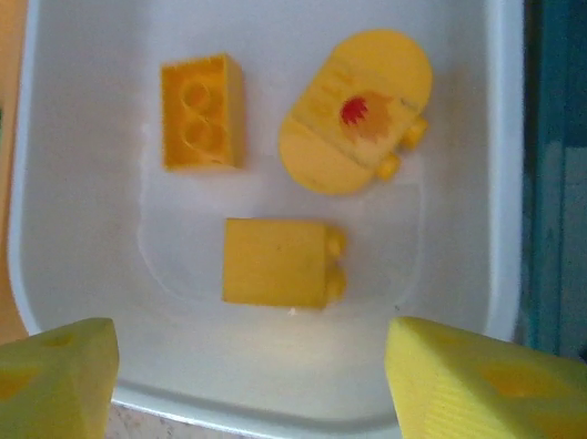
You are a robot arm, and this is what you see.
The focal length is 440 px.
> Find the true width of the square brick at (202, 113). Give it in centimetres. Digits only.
3.6
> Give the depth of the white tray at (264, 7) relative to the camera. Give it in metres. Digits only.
0.198
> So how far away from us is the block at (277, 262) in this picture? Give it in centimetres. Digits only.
15.8
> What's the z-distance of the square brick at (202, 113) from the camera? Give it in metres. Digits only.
0.181
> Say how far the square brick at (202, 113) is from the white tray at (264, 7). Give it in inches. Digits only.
2.4
